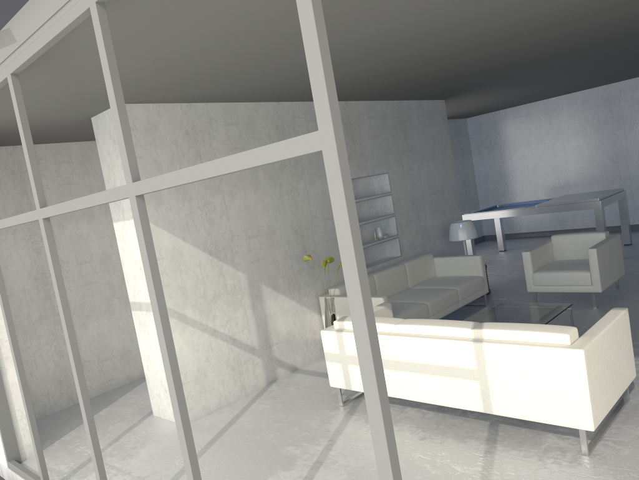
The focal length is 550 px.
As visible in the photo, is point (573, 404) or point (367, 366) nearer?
point (367, 366)

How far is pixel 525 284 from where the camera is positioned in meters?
6.96

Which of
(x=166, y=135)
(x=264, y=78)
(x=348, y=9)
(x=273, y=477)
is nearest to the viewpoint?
(x=348, y=9)

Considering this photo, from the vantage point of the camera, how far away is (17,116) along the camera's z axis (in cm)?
271

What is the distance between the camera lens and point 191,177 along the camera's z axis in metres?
1.79

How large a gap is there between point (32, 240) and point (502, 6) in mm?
4419

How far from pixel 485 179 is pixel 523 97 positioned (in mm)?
2364

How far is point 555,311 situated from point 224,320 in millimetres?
2915

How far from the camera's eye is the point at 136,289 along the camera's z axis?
445 cm

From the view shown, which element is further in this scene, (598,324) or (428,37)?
(428,37)

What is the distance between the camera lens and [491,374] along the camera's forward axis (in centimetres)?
320

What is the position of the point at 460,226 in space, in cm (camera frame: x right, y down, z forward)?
(171, -16, 671)

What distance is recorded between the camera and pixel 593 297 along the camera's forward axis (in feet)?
18.0

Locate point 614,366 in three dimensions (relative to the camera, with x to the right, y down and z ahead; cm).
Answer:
(167, 71, 313)

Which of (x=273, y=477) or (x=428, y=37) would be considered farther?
(x=428, y=37)

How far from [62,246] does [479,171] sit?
27.0 feet

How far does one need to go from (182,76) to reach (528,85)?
5.39 meters

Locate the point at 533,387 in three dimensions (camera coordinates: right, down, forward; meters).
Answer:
(1.17, 0.81, 3.03)

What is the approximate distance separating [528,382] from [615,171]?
7694 millimetres

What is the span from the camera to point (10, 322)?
348 cm

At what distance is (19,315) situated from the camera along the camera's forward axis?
5.03 metres

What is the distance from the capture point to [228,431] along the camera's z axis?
4053 millimetres

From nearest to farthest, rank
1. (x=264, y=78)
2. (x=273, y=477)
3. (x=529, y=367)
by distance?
(x=529, y=367) → (x=273, y=477) → (x=264, y=78)
